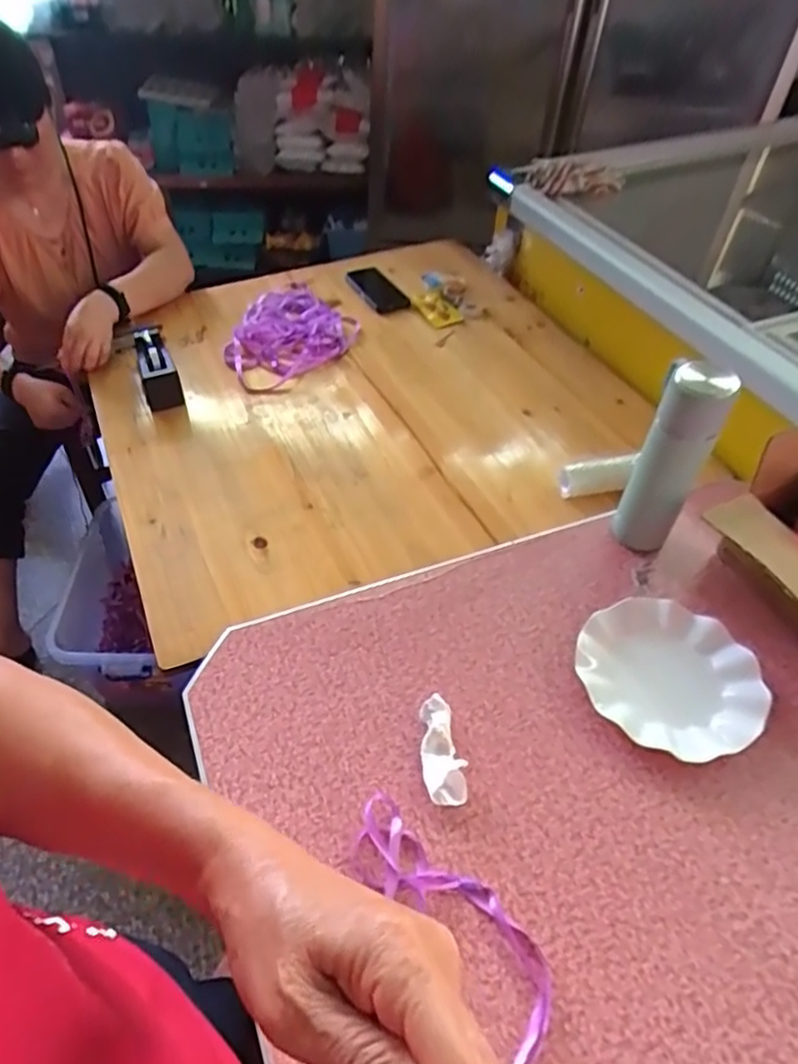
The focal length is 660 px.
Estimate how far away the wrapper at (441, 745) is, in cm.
67.4
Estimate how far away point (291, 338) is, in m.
1.217
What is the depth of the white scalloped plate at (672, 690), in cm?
70.7
